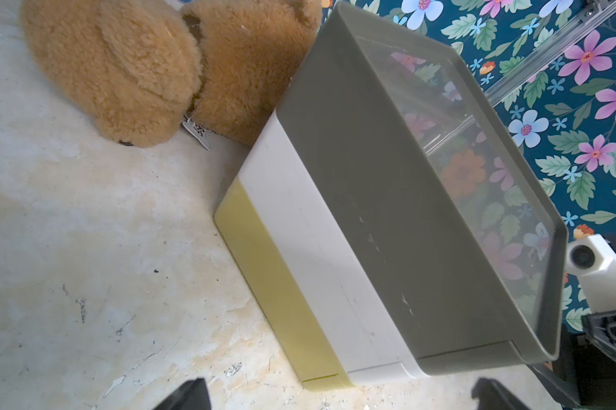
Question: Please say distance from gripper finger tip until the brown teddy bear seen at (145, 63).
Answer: 9.4 inches

